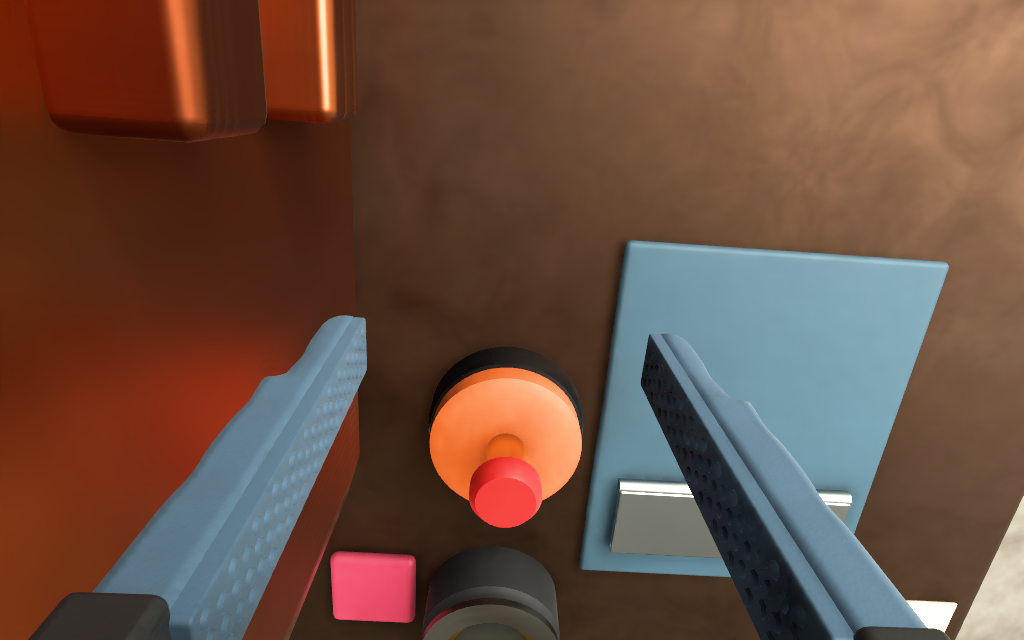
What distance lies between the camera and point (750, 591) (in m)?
0.097

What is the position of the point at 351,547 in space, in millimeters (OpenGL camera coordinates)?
(-133, -188, -477)

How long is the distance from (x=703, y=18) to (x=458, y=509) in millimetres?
386

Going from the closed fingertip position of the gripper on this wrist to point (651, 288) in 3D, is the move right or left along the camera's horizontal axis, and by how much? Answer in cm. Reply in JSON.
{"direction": "right", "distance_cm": 9.6}

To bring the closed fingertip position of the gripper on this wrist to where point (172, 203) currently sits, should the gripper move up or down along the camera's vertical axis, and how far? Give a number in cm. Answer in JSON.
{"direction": "up", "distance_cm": 3.8}

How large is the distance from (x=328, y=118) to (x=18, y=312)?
109 mm

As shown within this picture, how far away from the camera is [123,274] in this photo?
126 millimetres

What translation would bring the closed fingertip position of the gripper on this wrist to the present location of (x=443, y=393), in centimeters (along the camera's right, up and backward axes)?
(-4.6, -4.2, -23.1)

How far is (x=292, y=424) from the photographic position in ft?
0.364

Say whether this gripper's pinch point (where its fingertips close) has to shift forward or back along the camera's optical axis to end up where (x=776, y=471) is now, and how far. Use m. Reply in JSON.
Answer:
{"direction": "back", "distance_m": 0.062}

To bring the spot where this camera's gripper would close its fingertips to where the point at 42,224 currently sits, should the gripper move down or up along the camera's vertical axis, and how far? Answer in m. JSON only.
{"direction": "up", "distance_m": 0.026}

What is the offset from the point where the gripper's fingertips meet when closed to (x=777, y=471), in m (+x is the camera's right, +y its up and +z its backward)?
(0.051, -0.019, 0.062)

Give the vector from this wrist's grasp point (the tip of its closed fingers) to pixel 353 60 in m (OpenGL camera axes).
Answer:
(-0.053, 0.099, -0.031)

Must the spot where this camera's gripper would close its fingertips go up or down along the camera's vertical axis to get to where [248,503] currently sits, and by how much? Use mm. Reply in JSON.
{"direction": "down", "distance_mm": 20}

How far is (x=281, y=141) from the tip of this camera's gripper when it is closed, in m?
0.118

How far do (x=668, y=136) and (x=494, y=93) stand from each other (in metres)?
0.112

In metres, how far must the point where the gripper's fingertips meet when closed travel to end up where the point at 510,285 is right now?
0.231

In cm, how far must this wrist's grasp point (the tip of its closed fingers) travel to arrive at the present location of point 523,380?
21.0

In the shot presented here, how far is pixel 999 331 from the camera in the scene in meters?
0.411

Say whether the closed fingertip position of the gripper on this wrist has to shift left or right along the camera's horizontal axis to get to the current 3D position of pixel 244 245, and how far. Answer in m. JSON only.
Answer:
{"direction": "left", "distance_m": 0.084}
